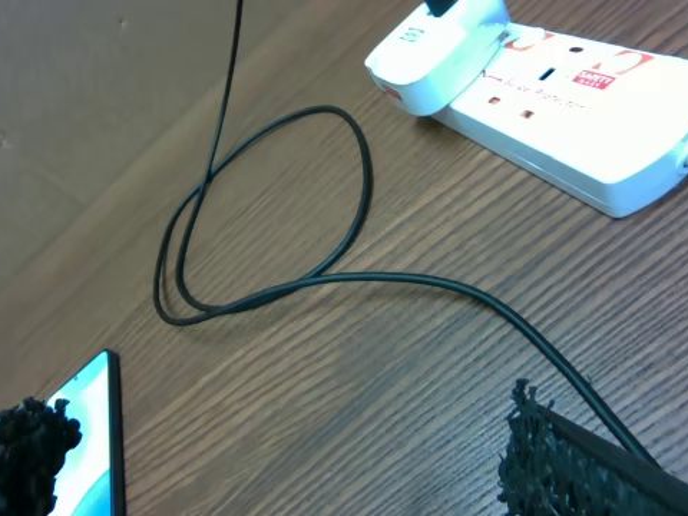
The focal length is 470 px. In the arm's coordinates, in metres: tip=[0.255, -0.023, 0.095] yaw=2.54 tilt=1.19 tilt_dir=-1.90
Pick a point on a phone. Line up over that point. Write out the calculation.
Phone: at (91, 475)
Where the gripper would land: (461, 513)
Error right in the picture: about -0.218 m
Error up in the picture: about 0.040 m
Picture right, in the arm's axes = (cos(yaw), sin(yaw)) = (cos(2.54), sin(2.54)) = (-0.824, 0.566)
Picture up, in the arm's axes = (-sin(yaw), cos(yaw)) = (-0.566, -0.824)
Move = error right * picture right + error up * picture up = -0.218 * (-0.824, 0.566) + 0.040 * (-0.566, -0.824) = (0.157, -0.156) m
New position = tip + move = (0.255, -0.023) + (0.157, -0.156) = (0.412, -0.179) m
Distance to move = sqrt(0.157^2 + (-0.156)^2) = 0.221 m
Lined up before moving (within 0.02 m)? 0.221 >= 0.02, so no
